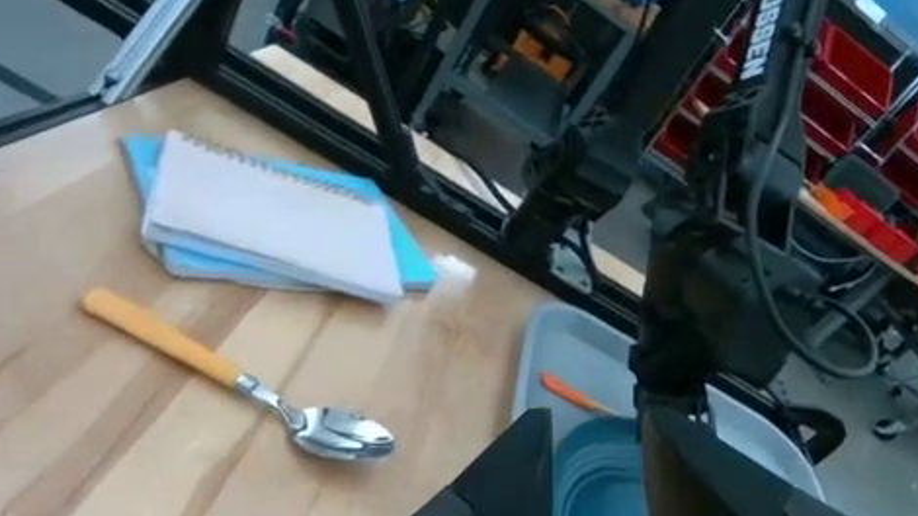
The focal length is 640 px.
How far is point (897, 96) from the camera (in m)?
3.772
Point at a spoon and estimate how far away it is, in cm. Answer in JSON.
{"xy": [333, 434], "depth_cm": 35.6}
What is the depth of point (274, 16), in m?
2.309
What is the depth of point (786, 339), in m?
0.369
